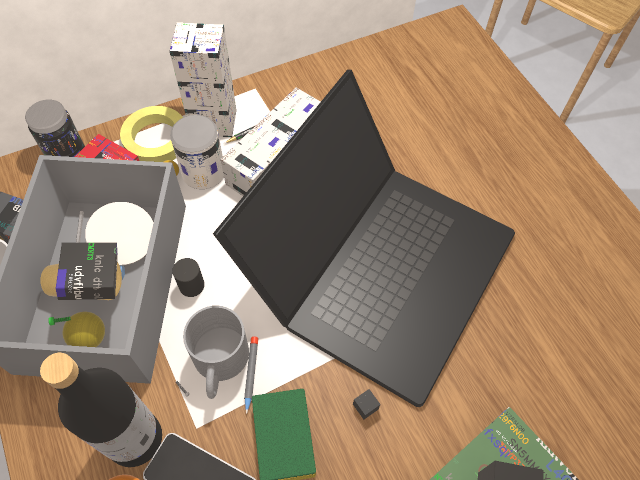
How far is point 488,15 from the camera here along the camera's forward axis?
8.607ft

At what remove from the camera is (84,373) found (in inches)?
24.56

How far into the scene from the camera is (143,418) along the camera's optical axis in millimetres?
754

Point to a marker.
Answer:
(251,372)

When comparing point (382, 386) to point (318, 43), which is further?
point (318, 43)

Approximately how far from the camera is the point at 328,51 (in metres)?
1.219

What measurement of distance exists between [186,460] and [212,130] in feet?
1.598

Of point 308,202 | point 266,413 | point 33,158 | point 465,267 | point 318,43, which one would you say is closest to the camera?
point 266,413

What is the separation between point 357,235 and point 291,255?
0.145 m

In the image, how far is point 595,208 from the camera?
3.434 feet

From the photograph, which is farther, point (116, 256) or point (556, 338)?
point (556, 338)

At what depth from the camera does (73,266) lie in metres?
0.834

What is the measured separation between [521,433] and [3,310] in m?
0.716

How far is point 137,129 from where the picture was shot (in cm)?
110.5

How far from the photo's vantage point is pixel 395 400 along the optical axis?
2.889 feet

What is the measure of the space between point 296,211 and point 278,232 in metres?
0.044

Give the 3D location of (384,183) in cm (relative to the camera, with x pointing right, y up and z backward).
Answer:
(10.8, 9.5, -104.7)

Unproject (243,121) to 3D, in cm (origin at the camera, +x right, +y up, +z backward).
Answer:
(-13.8, 21.4, -112.7)
